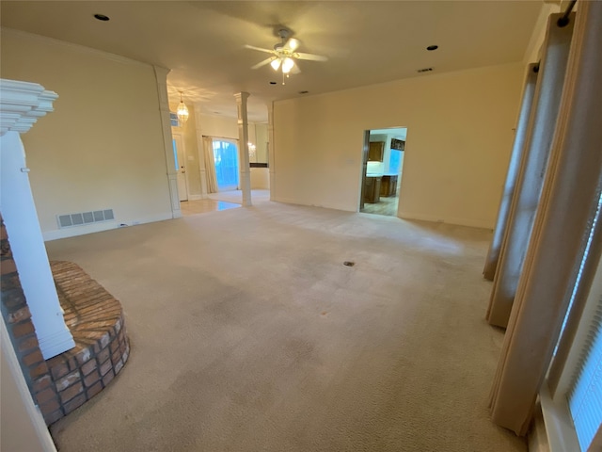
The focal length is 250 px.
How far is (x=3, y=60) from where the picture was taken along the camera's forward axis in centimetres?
331

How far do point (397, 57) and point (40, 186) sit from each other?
5843 mm

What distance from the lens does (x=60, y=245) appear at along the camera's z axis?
12.0ft

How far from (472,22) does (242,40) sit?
9.57 ft

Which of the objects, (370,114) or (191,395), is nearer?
(191,395)

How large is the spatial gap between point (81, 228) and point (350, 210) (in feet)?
17.7

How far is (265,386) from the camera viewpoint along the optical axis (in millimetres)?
1419

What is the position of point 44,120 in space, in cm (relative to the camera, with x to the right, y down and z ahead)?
(-376, -155, 366)

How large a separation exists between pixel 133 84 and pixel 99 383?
196 inches

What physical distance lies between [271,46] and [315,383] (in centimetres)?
424

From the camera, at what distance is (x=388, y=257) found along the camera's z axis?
10.9ft

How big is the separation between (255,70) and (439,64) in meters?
3.22

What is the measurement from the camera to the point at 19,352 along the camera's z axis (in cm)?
108

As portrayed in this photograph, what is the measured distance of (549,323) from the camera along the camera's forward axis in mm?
1012

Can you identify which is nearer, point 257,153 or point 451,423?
point 451,423

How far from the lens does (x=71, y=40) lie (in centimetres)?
367

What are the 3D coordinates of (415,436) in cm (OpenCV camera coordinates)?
(54, 99, 117)

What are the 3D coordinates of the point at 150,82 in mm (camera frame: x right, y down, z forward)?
(-2802, -2679, 4656)

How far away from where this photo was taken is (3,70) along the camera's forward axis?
333 cm

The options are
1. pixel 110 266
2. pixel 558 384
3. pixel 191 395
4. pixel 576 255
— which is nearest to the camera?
pixel 576 255

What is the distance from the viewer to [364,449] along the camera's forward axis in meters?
1.12

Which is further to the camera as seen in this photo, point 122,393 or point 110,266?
point 110,266

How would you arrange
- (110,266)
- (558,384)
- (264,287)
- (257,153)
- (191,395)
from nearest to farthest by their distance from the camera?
(558,384) < (191,395) < (264,287) < (110,266) < (257,153)
